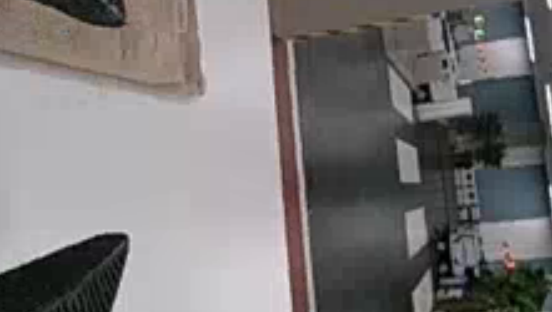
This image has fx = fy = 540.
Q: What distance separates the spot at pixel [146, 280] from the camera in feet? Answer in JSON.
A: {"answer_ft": 1.3}
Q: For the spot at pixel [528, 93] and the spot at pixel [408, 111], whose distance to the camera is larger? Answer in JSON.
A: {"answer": "spot at pixel [528, 93]"}
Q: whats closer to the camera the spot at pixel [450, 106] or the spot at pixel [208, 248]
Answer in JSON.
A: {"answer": "spot at pixel [208, 248]"}
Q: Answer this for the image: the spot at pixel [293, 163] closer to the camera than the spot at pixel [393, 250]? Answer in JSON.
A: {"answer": true}
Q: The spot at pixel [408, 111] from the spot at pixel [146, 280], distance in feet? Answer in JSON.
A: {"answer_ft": 25.8}
